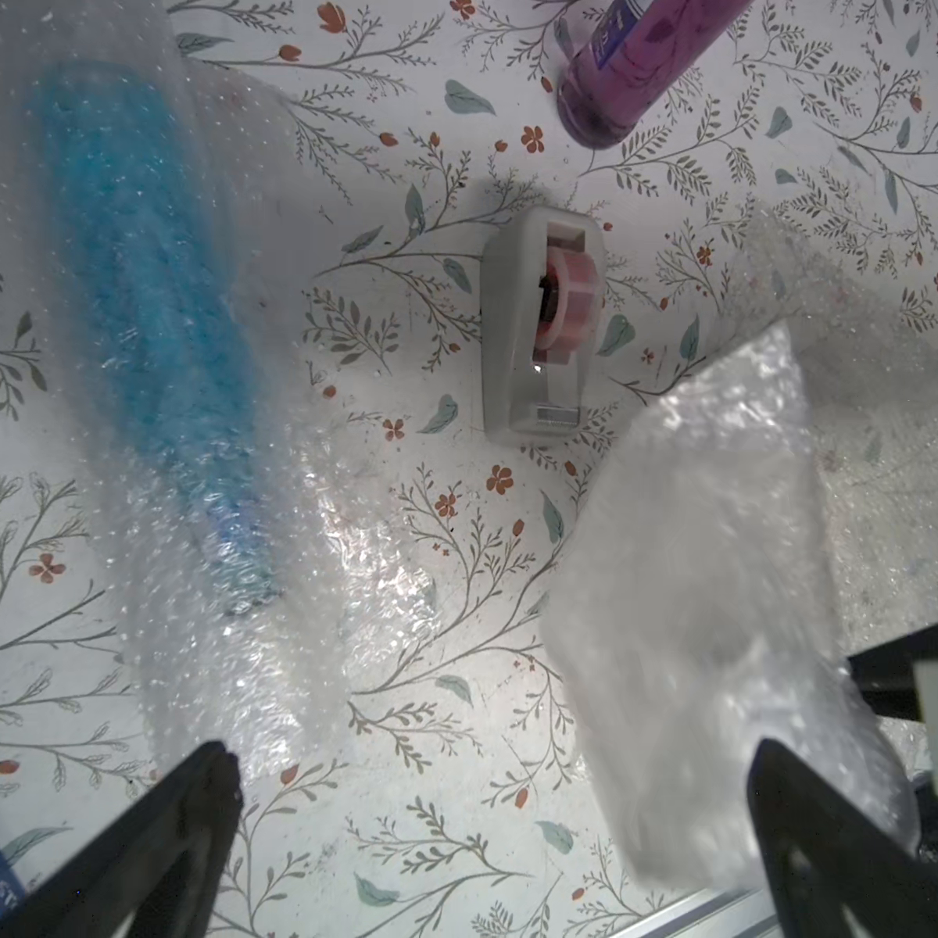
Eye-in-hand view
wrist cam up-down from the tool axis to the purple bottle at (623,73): Up 5.5 inches
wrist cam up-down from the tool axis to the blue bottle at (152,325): Up 1.7 inches
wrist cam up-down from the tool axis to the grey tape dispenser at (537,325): Up 1.0 inches
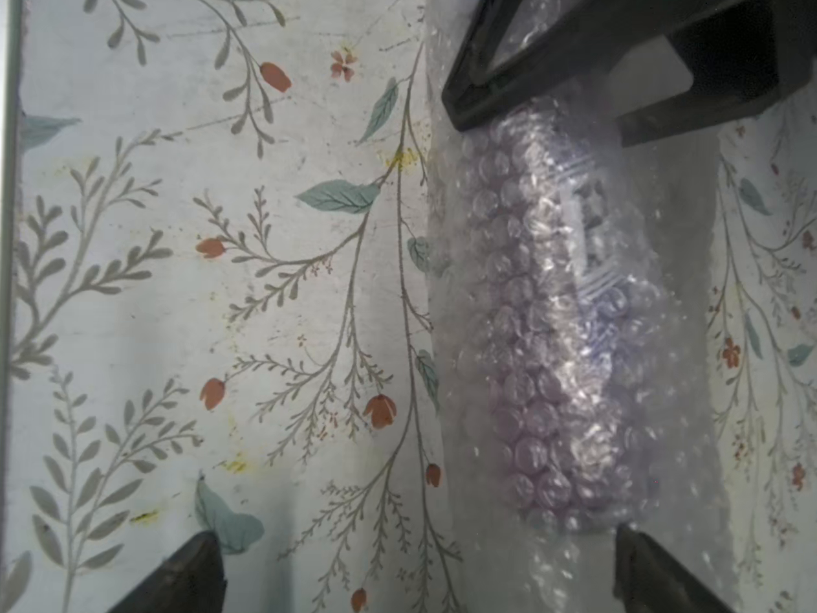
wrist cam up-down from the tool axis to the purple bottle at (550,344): Up 1.0 inches
